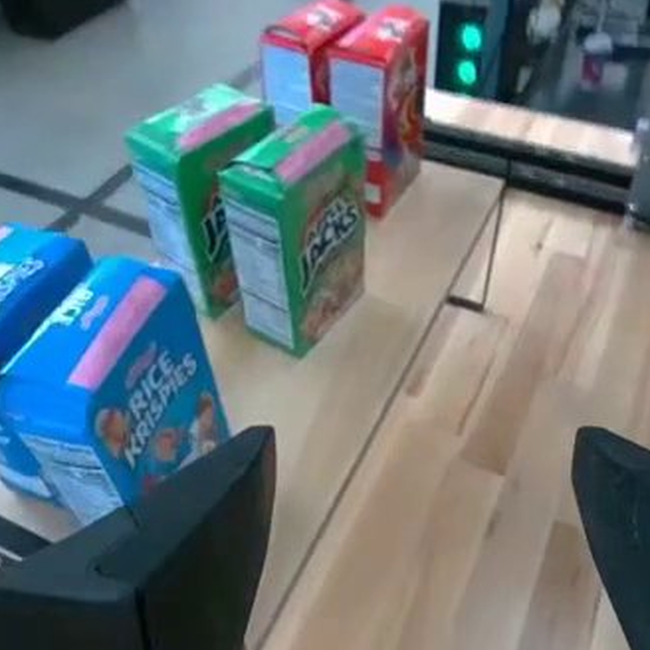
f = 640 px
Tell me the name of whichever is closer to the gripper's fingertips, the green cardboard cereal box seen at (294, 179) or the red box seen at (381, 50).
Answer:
green cardboard cereal box
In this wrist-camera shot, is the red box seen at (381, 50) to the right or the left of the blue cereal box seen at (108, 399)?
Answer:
right
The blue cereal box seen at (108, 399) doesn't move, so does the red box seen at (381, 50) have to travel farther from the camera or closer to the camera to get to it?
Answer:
closer
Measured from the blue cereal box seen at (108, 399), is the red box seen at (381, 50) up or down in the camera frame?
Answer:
up
